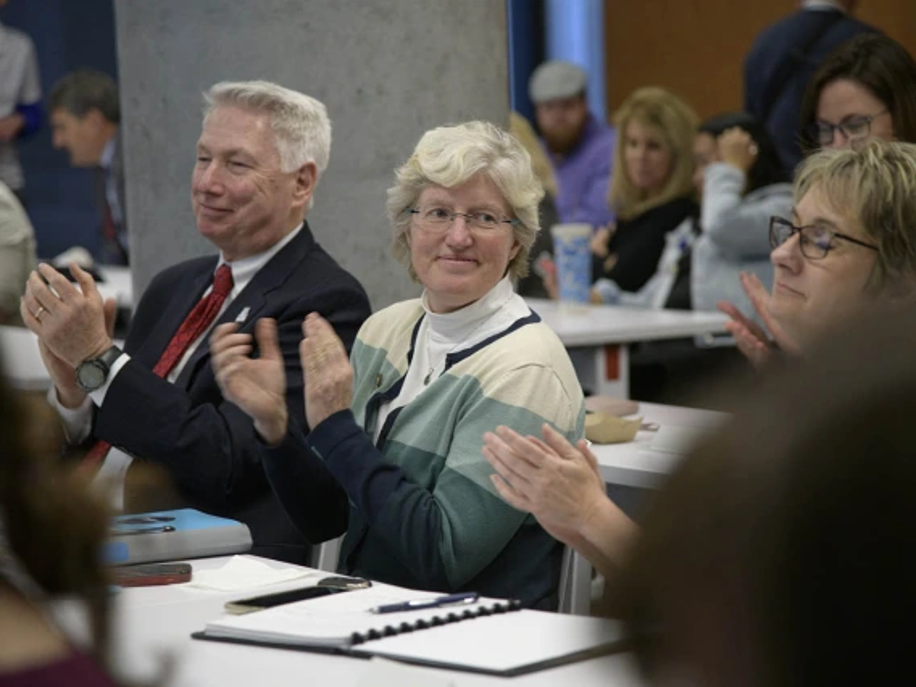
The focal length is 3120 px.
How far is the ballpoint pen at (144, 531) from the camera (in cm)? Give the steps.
Edge pixels: (114, 531), (175, 529)
Actual size across the view ≈ 11.4 cm
Size in the image = √((175 - 114)² + (531 - 529)²) = 61 px
Distance from the camera = focal length · actual size / size in the image = 3120 · 11.4 / 61 = 583.1 cm
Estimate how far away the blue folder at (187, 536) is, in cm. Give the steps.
Edge pixels: (106, 542), (248, 527)
Actual size across the view ≈ 26.6 cm
Size in the image = √((248 - 106)² + (542 - 527)²) = 143 px
Distance from the camera = focal length · actual size / size in the image = 3120 · 26.6 / 143 = 580.4 cm
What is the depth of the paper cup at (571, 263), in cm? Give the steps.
Edge pixels: (571, 223), (571, 302)
Actual size across the view ≈ 31.9 cm
Size in the image = 302 - 223 = 79 px
Distance from the camera = focal length · actual size / size in the image = 3120 · 31.9 / 79 = 1259.8 cm
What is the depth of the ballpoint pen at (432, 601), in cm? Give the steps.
Edge pixels: (372, 611), (478, 595)
Actual size across the view ≈ 16.4 cm
Size in the image = √((478 - 372)² + (611 - 595)²) = 107 px
Distance from the camera = focal length · actual size / size in the image = 3120 · 16.4 / 107 = 478.2 cm
